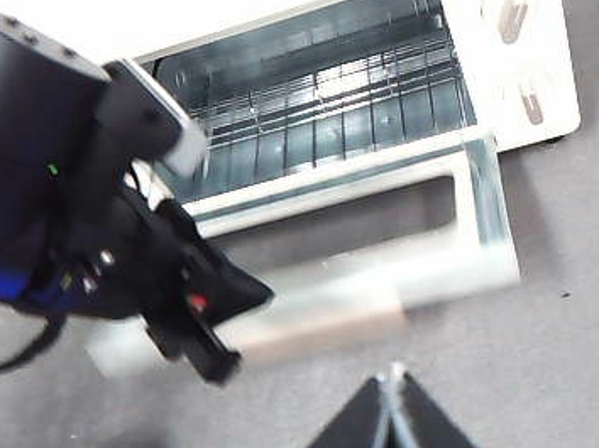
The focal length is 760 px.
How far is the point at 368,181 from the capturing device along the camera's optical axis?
604 mm

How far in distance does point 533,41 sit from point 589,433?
0.26m

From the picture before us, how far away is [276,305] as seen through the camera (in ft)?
1.97

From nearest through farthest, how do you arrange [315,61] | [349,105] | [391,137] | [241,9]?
[241,9]
[391,137]
[349,105]
[315,61]

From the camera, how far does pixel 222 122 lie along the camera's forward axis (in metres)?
0.69

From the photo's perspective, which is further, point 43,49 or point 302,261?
point 302,261

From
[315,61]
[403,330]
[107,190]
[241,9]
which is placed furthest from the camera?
[315,61]

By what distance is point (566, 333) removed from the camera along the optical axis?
49.1 cm

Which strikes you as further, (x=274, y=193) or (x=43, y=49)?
(x=274, y=193)

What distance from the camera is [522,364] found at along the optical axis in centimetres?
49.0

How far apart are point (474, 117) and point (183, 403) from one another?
30.7 cm

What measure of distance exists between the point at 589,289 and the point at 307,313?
210 millimetres

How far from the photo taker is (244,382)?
1.859 ft

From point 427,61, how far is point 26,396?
42.4cm

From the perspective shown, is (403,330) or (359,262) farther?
(359,262)

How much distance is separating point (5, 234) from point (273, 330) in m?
0.28

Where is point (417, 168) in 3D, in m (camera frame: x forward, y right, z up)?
(0.593, 0.092, 0.044)

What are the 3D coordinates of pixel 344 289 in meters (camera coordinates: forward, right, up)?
(0.582, 0.034, -0.051)

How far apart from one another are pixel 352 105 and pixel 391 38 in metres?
0.09

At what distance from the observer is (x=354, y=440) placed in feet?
0.33

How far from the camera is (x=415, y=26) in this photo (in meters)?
0.67

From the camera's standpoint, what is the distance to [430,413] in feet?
0.36

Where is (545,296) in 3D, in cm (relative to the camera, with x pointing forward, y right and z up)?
(51.5, 17.1, -5.1)
